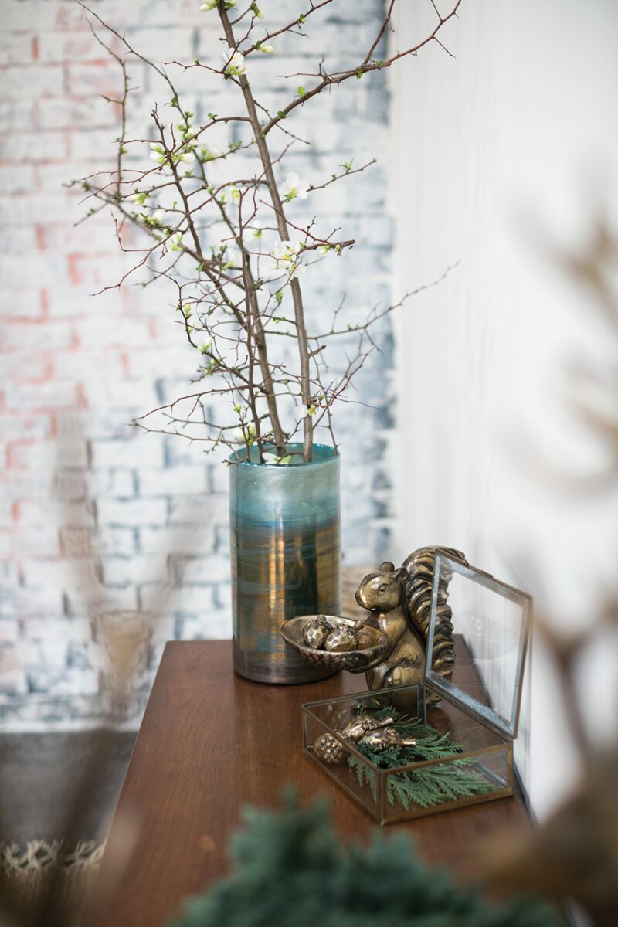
**Say the depth of the brass bowl. Use cm. Format: JSON**
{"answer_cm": 148}

**What's the depth to the glass box lid? Use cm. Format: JSON**
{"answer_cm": 149}

**I want to know how far pixel [278, 531] is from the teal and gold vase at [283, 557]. Use cm. Format: JSON**
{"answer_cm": 3}

**I want to know how far the glass display box at [443, 706] is from the camera. Use cm. Format: JSON**
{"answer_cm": 149}

